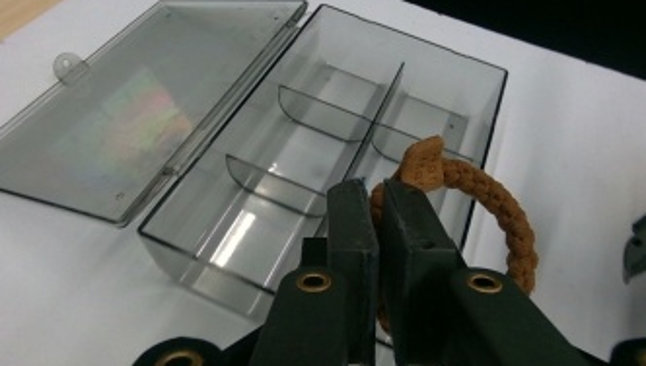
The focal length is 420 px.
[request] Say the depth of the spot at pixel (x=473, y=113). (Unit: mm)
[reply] Estimated at 278 millimeters.
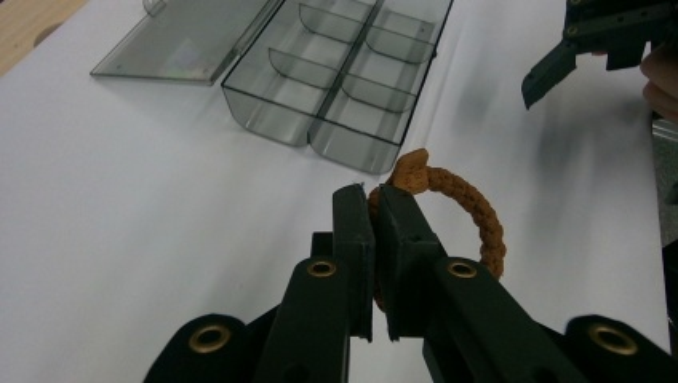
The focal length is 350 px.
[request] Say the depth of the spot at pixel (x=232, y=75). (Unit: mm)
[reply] Estimated at 232 millimeters.
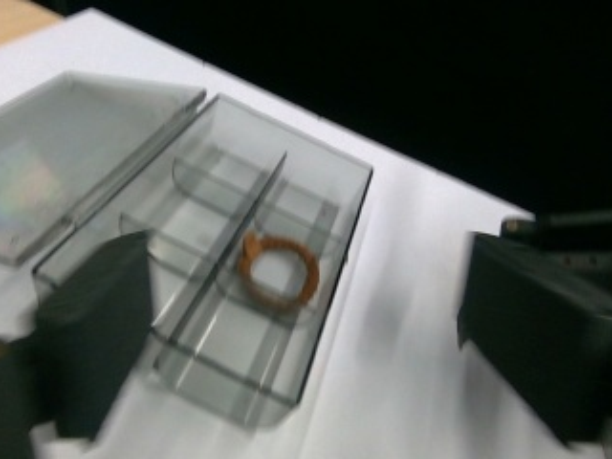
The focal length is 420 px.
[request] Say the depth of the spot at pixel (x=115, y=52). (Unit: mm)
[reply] Estimated at 359 millimeters.
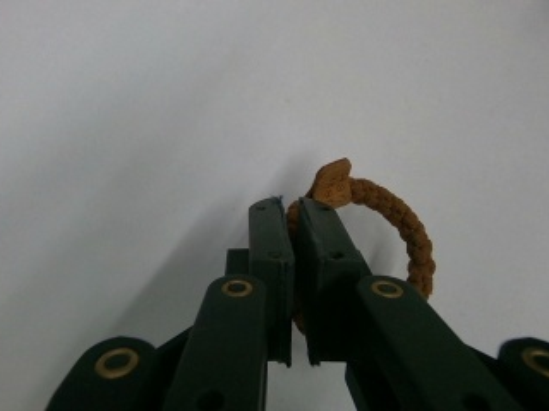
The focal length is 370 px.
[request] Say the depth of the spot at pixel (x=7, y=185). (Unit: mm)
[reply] Estimated at 124 millimeters.
